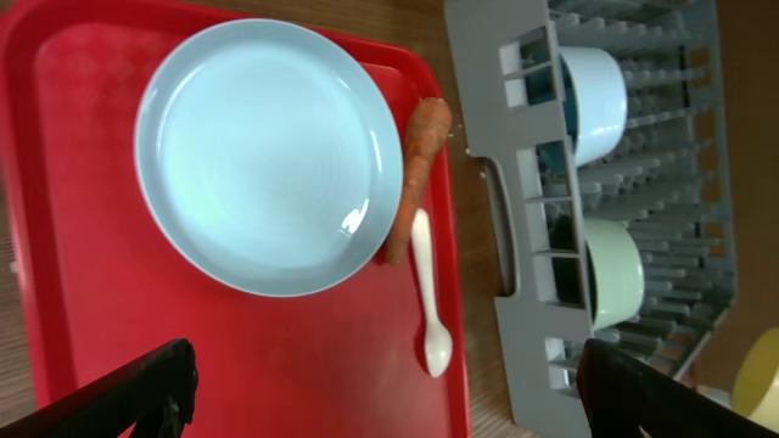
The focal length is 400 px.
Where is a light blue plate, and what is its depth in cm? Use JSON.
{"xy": [263, 153], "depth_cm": 27.2}
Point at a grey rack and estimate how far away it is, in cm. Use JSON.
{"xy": [487, 97], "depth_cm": 37.6}
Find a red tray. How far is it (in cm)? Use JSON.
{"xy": [73, 243], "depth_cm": 21.2}
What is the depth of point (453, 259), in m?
0.368
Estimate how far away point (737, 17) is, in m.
0.618
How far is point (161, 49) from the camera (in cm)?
23.8
